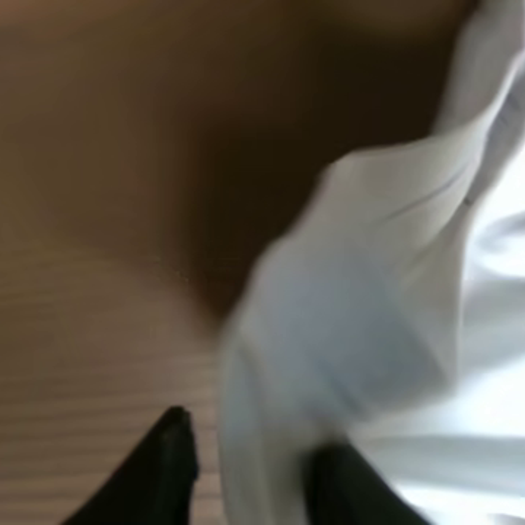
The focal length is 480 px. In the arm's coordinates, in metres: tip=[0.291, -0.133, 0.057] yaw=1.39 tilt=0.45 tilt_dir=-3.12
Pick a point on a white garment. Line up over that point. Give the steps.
White garment: pixel (468, 306)
Spot straight below the gripper: (259, 362)
Error right in the picture ≈ 0.065 m
Error up in the picture ≈ 0.020 m
Picture right, in the arm's axes = (cos(yaw), sin(yaw)) = (cos(1.39), sin(1.39)) = (0.180, 0.984)
Picture up, in the arm's axes = (-sin(yaw), cos(yaw)) = (-0.984, 0.180)
Move = error right * picture right + error up * picture up = 0.065 * (0.180, 0.984) + 0.020 * (-0.984, 0.180) = (-0.008, 0.068) m
Target = tip + move = (0.291, -0.133) + (-0.008, 0.068) = (0.283, -0.065) m
Length of the move = sqrt((-0.008)^2 + 0.068^2) = 0.068 m
Lined up before moving (within 0.02 m)? 0.068 >= 0.02, so no
